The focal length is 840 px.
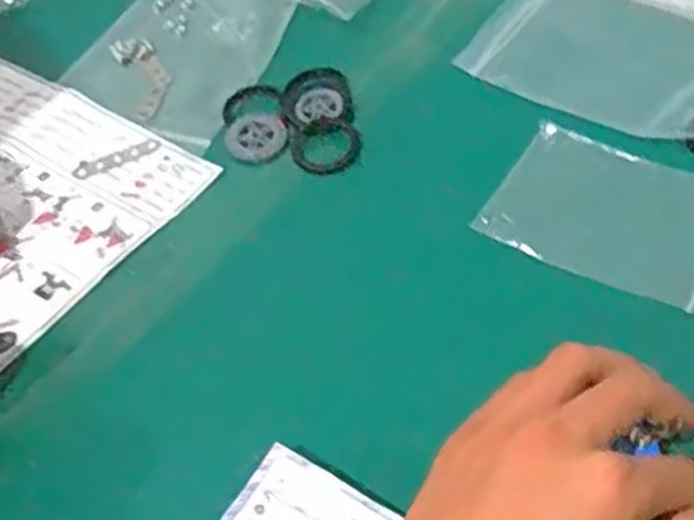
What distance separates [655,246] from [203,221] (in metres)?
0.24

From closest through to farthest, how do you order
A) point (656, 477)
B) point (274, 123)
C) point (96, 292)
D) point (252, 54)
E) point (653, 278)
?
1. point (656, 477)
2. point (653, 278)
3. point (96, 292)
4. point (274, 123)
5. point (252, 54)

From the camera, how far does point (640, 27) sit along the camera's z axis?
501mm

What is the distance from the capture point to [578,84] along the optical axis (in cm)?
48.7

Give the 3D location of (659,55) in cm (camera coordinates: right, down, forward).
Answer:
(18.4, -12.1, 48.1)

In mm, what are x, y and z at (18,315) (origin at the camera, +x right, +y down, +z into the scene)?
(-158, 29, 451)

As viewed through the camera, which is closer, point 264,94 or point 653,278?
point 653,278

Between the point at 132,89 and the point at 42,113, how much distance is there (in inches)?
2.08

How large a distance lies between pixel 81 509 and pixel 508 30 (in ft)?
1.18

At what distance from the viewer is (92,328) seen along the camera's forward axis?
1.453 ft

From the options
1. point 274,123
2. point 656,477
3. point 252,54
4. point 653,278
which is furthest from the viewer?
point 252,54

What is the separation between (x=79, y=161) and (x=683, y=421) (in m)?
0.37

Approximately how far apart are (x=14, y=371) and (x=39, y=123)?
0.580ft

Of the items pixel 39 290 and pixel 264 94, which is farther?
pixel 264 94

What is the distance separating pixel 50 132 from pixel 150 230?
10.8cm

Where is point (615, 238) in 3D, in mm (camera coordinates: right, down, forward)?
(137, -12, 414)

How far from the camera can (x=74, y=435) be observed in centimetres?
41.7

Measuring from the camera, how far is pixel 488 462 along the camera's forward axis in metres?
0.28

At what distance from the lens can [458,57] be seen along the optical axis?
51.7 centimetres

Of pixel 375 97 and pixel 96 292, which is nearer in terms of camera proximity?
pixel 96 292

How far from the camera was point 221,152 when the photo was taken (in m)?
0.51

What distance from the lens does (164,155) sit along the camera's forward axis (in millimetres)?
514

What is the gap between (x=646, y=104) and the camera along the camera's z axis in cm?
46.5
